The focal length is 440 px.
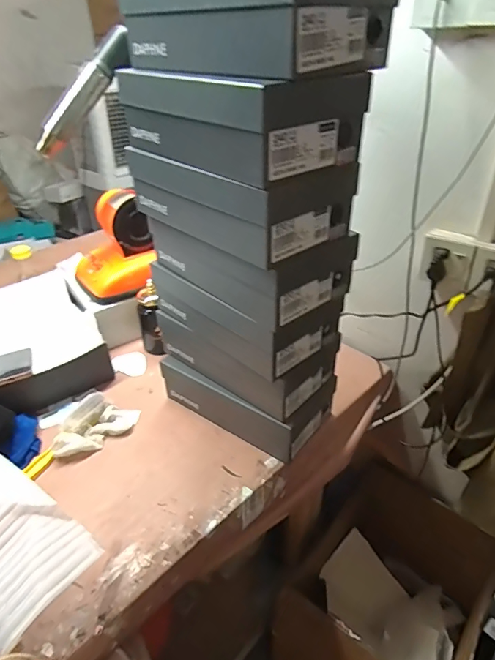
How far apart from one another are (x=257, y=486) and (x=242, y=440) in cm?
9.9

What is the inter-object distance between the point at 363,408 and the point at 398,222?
0.37m

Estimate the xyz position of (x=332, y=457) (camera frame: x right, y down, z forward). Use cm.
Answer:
(16.0, 24.1, 83.3)

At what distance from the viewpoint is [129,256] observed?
3.315 feet

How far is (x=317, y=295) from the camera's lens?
1.979ft

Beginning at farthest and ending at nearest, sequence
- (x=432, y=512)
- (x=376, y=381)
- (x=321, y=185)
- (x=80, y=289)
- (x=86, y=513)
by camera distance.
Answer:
(x=432, y=512), (x=80, y=289), (x=376, y=381), (x=86, y=513), (x=321, y=185)

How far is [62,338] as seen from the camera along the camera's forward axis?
3.005 feet

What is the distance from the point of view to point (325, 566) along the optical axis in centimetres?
109.2

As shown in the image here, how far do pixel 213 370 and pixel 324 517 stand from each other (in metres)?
0.47

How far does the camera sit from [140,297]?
961 mm

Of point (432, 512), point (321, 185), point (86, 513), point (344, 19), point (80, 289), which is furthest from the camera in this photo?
point (432, 512)

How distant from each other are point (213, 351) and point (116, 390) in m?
0.28

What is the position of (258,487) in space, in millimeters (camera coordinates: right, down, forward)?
(19, 259, 724)

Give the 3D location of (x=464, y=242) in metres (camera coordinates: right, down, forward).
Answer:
(0.363, -0.146, 0.739)

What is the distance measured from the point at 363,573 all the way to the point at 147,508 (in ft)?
2.27

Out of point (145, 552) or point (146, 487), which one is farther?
point (146, 487)

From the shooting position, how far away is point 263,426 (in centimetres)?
77.1

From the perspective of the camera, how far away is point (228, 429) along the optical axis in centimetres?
81.9

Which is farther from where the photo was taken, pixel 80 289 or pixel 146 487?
pixel 80 289

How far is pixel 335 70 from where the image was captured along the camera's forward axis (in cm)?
45.1

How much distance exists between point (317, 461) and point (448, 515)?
0.75 m

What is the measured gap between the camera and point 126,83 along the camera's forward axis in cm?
59.8
